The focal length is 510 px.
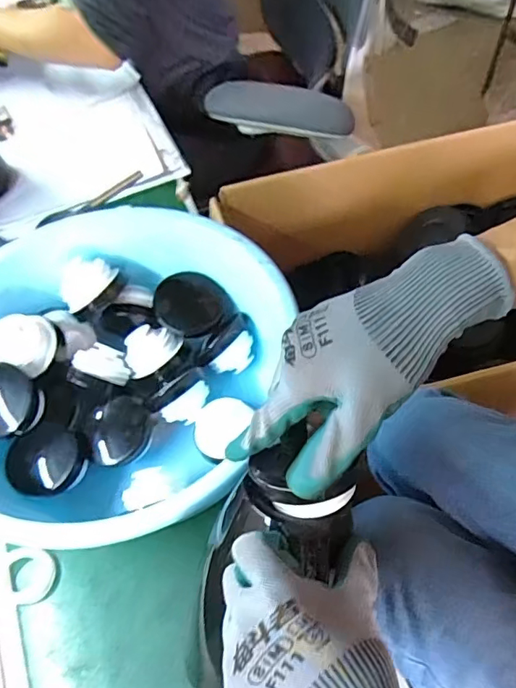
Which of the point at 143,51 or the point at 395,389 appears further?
the point at 143,51

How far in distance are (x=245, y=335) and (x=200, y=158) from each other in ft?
2.413

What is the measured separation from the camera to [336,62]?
1451 millimetres

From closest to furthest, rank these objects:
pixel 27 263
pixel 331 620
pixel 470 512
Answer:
pixel 331 620 → pixel 470 512 → pixel 27 263

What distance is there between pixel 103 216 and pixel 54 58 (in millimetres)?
495

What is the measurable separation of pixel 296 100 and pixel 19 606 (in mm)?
890

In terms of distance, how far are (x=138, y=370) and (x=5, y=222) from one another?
15.34 inches

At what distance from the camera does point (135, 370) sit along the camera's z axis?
2.042ft

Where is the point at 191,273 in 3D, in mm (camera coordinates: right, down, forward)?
(-67, -69, 657)

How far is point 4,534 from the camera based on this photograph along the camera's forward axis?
43.1 cm

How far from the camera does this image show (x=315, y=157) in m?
1.253

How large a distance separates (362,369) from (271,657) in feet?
0.540

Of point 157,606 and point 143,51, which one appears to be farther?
point 143,51

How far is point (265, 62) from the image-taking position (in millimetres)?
1515

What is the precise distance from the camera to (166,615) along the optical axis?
1.593ft

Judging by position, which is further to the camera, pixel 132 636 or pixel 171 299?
pixel 171 299

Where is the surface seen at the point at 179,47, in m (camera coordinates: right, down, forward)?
(-0.111, -0.485, 1.060)

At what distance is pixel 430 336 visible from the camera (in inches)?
11.09

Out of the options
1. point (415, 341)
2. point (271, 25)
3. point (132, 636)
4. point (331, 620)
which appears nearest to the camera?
point (331, 620)

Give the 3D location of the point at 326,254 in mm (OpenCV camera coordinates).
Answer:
(135, -141, 943)

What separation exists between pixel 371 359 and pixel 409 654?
9.94 inches

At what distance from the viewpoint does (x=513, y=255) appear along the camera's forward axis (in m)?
0.279

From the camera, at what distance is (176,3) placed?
101.8 cm
